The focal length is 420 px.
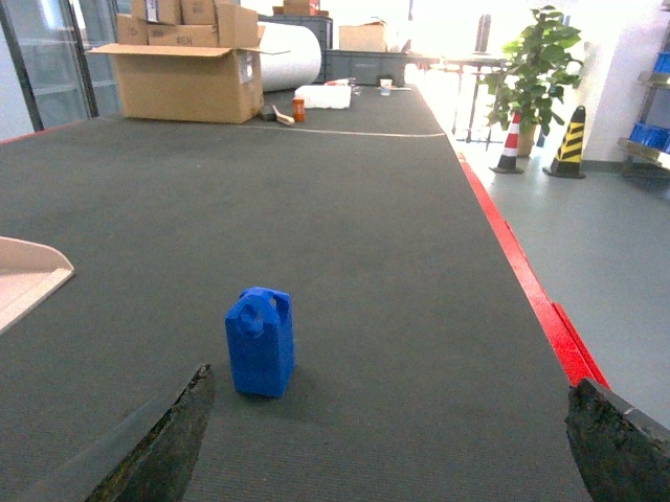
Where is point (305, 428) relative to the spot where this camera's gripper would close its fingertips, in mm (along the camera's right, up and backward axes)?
(-40, -114, -239)

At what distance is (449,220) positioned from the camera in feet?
2.504

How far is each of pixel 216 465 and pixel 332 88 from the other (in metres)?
1.881

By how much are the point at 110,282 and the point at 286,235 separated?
0.262 meters

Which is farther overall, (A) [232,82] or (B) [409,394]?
(A) [232,82]

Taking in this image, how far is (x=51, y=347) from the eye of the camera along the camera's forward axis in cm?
42.0

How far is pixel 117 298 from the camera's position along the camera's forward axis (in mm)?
500

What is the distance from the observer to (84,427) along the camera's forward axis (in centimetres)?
33.6

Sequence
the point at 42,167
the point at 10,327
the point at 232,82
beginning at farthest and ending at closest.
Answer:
the point at 232,82
the point at 42,167
the point at 10,327

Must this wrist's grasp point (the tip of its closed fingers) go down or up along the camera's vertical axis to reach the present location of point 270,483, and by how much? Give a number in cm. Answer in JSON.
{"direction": "down", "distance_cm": 13.7}

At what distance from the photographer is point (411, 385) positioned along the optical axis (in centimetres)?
38.5

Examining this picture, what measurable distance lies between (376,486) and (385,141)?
1148 mm

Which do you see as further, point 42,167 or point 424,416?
point 42,167

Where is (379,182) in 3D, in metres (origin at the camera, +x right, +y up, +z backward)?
(0.081, 0.176, -0.941)

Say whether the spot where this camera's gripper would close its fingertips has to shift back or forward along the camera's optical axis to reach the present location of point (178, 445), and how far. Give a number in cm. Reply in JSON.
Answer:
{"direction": "back", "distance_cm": 2.1}

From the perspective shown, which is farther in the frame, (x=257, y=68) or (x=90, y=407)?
(x=257, y=68)

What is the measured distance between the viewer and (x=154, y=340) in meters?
0.434

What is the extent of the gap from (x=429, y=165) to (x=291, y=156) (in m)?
0.365

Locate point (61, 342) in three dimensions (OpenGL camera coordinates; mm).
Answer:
(-292, -85, -427)

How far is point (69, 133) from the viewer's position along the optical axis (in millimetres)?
1299

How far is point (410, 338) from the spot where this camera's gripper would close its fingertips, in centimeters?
35.7

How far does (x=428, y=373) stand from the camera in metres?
0.400

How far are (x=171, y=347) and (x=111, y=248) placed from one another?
28.1cm

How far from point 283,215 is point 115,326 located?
36.6 cm

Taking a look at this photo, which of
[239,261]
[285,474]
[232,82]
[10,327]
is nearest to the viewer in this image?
[285,474]

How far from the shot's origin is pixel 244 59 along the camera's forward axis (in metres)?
1.479

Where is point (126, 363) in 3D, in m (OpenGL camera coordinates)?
(-0.211, -0.100, -0.403)
